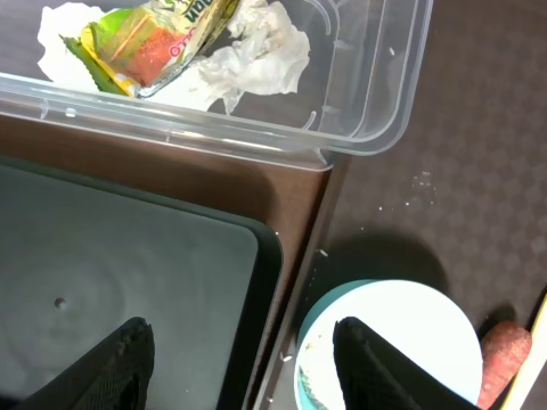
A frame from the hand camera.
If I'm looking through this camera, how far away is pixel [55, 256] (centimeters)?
24.3cm
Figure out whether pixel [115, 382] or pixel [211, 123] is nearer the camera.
Pixel [115, 382]
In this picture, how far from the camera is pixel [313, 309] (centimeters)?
26.3cm
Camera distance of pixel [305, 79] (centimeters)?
26.3cm
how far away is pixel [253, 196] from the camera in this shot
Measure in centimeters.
26.5cm
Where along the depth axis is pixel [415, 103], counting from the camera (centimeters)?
28.0cm
